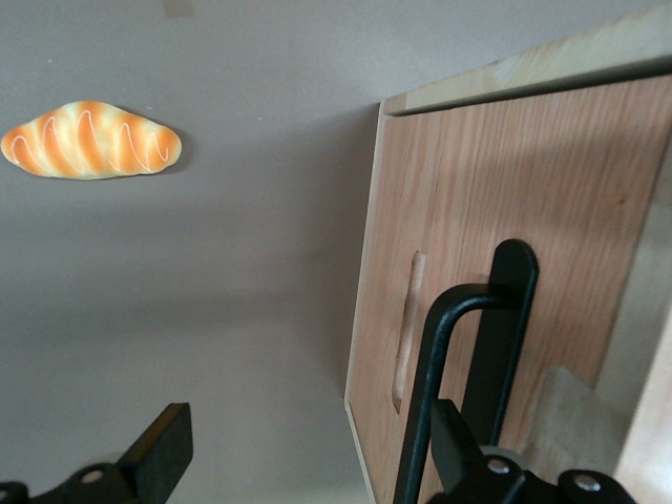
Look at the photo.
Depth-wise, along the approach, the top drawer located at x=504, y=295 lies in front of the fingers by 1.0 centimeters.
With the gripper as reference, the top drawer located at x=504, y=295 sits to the right.
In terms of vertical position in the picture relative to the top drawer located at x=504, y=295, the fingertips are further down.
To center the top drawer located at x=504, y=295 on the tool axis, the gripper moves 8.0 centimeters to the right and 3.6 centimeters up.
